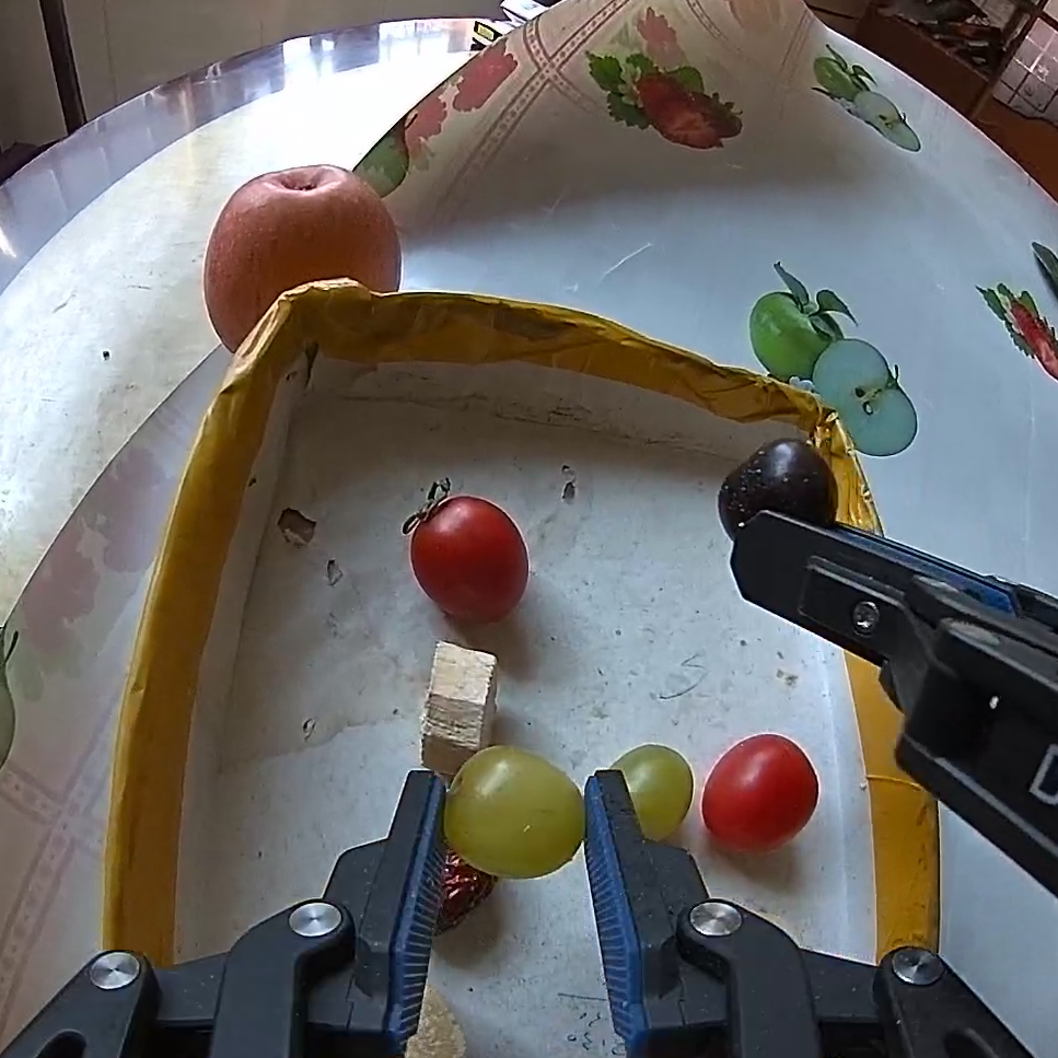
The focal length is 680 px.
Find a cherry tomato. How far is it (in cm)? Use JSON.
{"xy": [468, 558], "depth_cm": 16.8}
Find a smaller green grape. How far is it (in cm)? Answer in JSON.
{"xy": [655, 789], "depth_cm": 16.0}
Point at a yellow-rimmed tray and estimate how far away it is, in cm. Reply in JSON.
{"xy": [546, 333], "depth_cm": 19.2}
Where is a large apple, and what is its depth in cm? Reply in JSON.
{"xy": [300, 247], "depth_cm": 17.3}
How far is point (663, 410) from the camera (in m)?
0.21
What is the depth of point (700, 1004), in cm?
6.8
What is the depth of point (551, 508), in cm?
20.8
